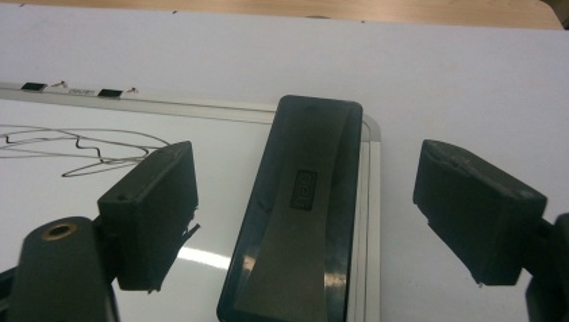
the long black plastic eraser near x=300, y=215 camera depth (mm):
135
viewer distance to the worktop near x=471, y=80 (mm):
234
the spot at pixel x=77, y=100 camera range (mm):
228
